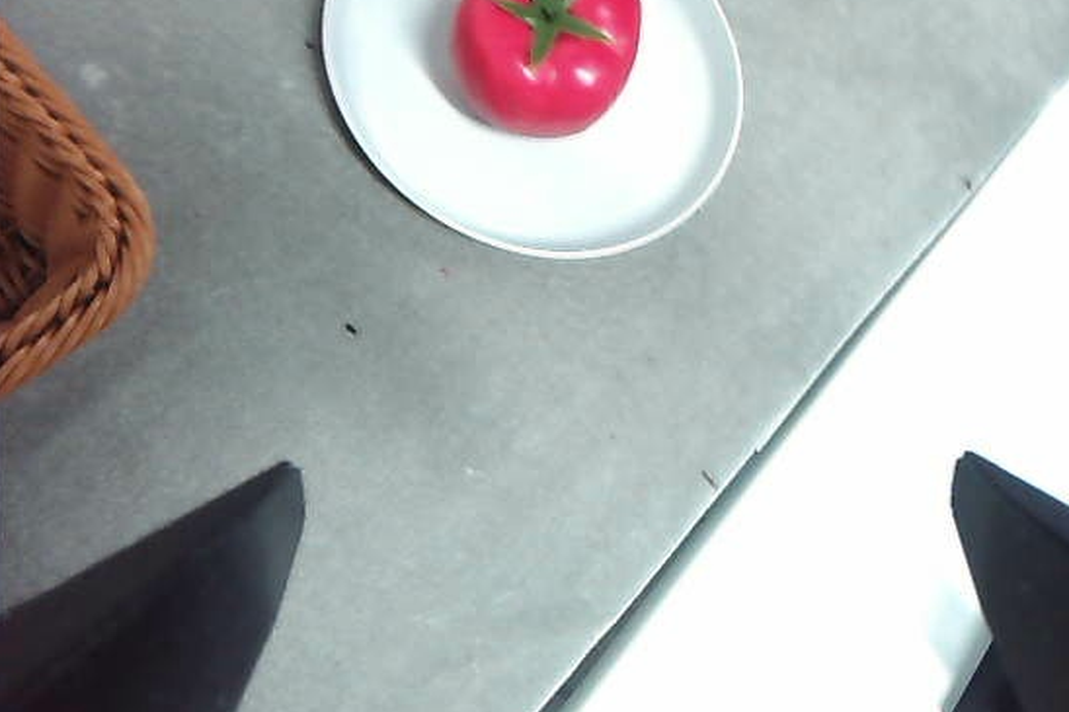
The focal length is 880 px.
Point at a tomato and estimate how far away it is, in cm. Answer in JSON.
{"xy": [549, 18], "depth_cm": 33.9}
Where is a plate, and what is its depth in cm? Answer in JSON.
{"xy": [609, 188], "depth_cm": 39.8}
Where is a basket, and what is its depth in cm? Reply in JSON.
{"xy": [73, 219], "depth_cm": 27.7}
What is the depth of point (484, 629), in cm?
33.0
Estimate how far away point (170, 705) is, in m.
0.093
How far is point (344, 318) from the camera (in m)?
0.344
